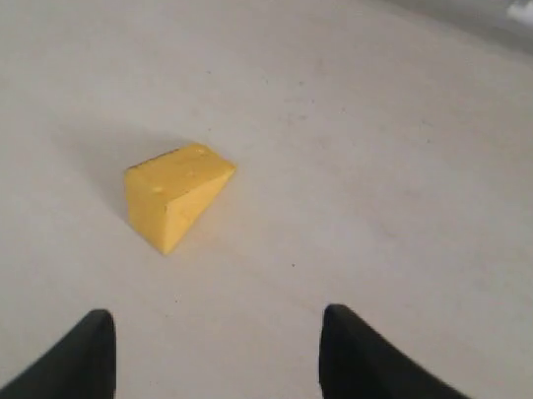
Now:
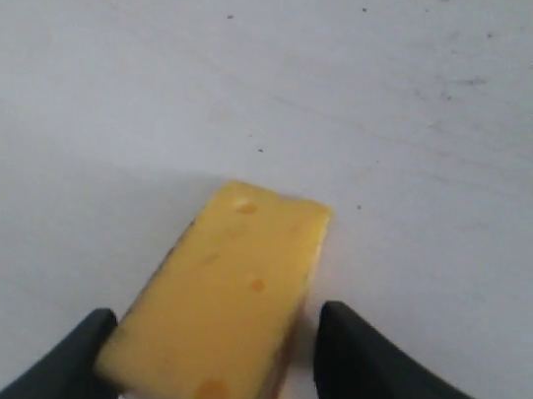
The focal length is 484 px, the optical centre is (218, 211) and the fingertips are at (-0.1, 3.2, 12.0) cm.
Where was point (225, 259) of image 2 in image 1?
[185, 164]
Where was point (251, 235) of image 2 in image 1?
[199, 162]
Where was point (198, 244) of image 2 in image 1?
[177, 156]
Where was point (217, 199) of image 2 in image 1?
[190, 146]
